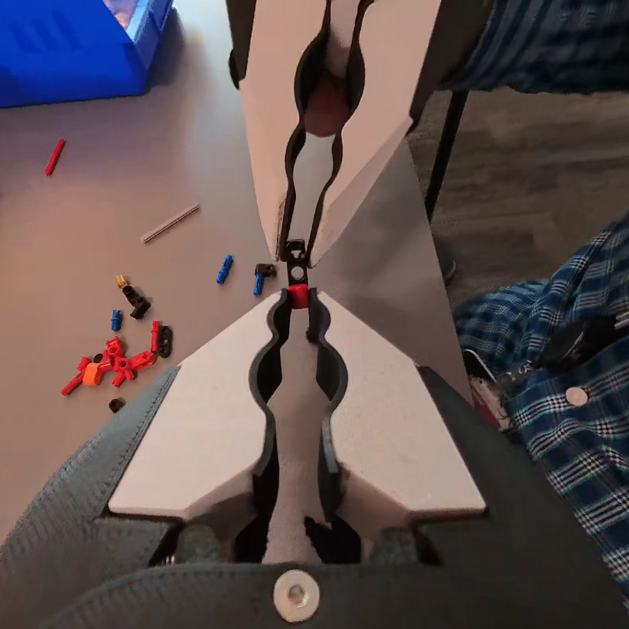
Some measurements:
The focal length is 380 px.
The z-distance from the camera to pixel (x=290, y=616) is 4.9 centimeters.
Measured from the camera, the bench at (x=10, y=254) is 31.2 centimeters away.
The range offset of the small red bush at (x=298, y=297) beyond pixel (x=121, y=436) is 7.3 centimeters.
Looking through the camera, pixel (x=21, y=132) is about 39.1 centimeters away.
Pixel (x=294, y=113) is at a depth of 13.9 centimeters.
